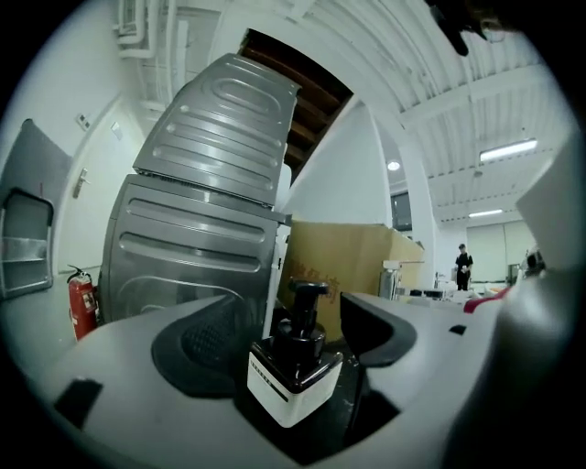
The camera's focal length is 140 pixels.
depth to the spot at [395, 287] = 26.2 cm.
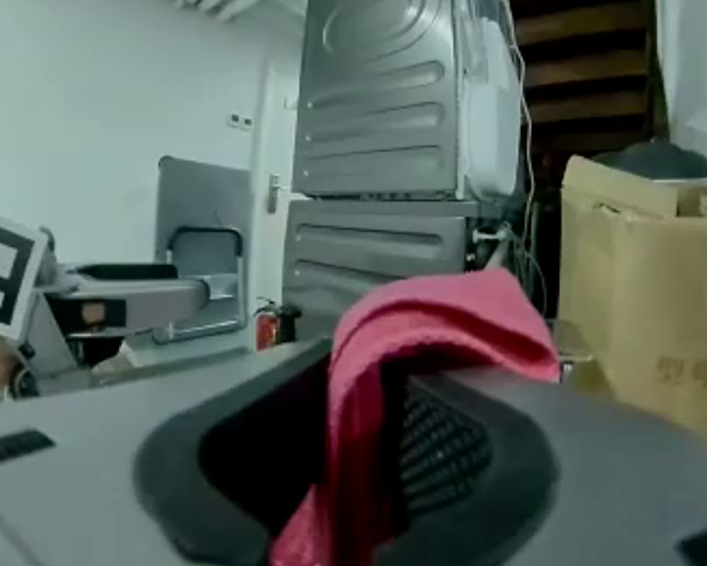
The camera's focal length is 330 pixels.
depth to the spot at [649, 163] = 77.2 cm.
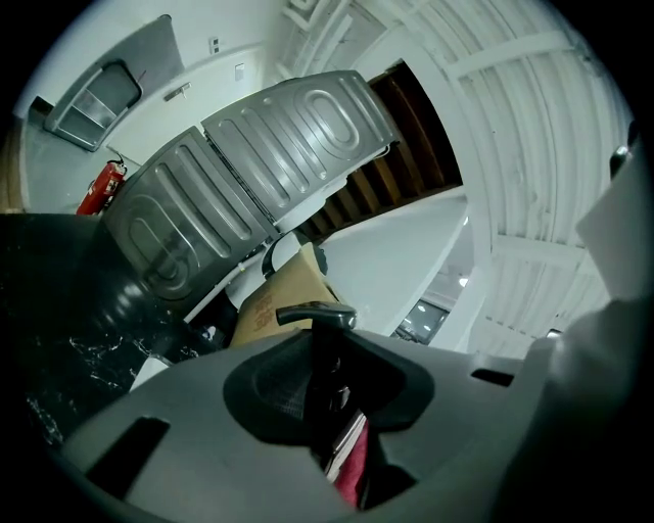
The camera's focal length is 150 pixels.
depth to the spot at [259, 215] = 49.8 cm.
